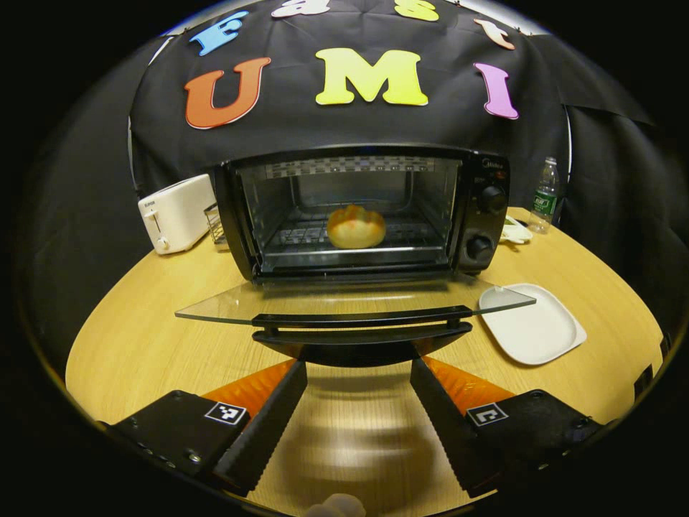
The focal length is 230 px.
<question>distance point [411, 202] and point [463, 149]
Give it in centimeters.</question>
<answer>Just about 20.5 cm.</answer>
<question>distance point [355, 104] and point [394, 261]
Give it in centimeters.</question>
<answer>Just about 52.1 cm.</answer>
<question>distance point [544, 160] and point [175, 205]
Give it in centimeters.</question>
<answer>Just about 112.2 cm.</answer>
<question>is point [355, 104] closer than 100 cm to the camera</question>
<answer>yes</answer>
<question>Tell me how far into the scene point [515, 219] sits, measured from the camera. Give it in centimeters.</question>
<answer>About 45.4 cm from the camera.</answer>
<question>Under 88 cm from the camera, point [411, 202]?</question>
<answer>yes</answer>
